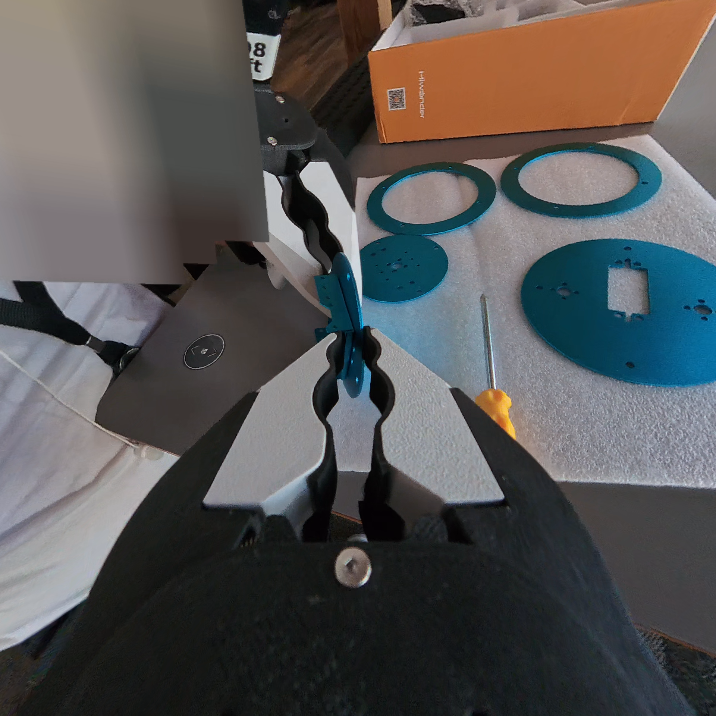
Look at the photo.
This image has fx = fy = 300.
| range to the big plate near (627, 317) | 0.18 m |
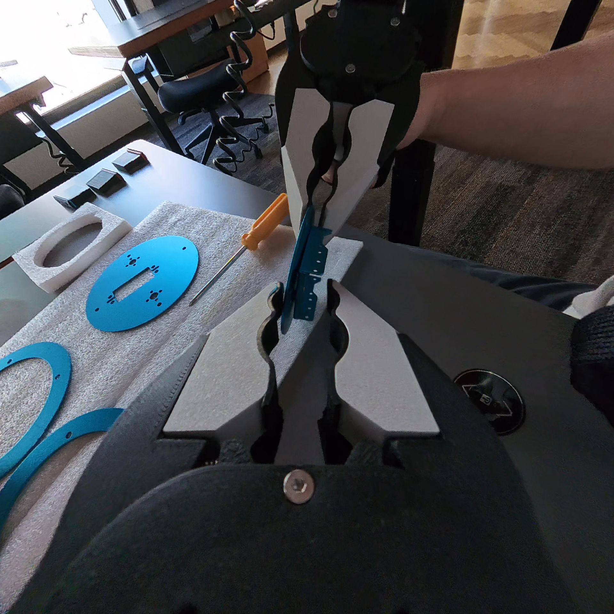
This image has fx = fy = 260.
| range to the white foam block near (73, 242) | 0.34 m |
